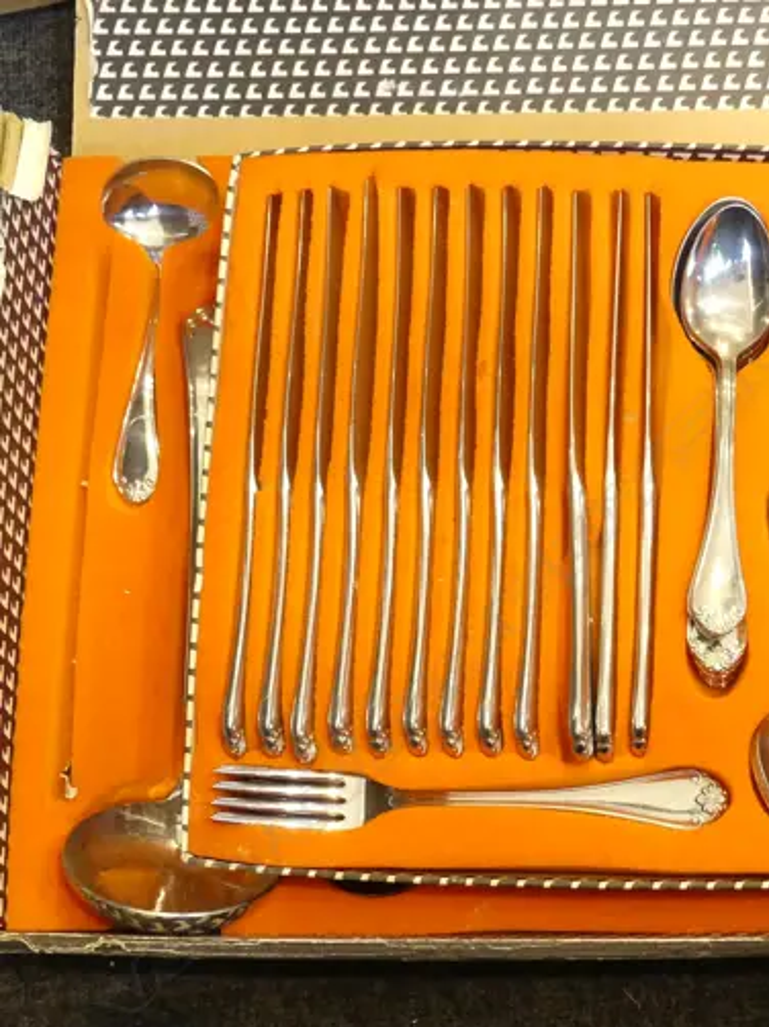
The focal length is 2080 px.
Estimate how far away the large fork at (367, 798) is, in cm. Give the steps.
Opposite edges: (213, 798), (729, 801)
True size across the line of sight ≈ 20.7 cm
Size in pixels = √((729 - 213)² + (801 - 798)²) = 516 px
Depth = focal length × true size / size in pixels = 2080 × 20.7 / 516 = 83.4 cm
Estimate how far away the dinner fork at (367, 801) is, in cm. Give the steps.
Opposite edges: (213, 798), (729, 801)
True size across the line of sight ≈ 20.7 cm
Size in pixels = √((729 - 213)² + (801 - 798)²) = 516 px
Depth = focal length × true size / size in pixels = 2080 × 20.7 / 516 = 83.4 cm
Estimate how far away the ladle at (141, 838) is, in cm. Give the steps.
Opposite edges: (184, 327), (247, 910)
True size across the line of sight ≈ 25.1 cm
Size in pixels = √((247 - 184)² + (910 - 327)²) = 586 px
Depth = focal length × true size / size in pixels = 2080 × 25.1 / 586 = 89.1 cm
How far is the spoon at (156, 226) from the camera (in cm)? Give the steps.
Opposite edges: (147, 158), (147, 500)
True size across the line of sight ≈ 15.3 cm
Size in pixels = 500 - 158 = 342 px
Depth = focal length × true size / size in pixels = 2080 × 15.3 / 342 = 93.1 cm
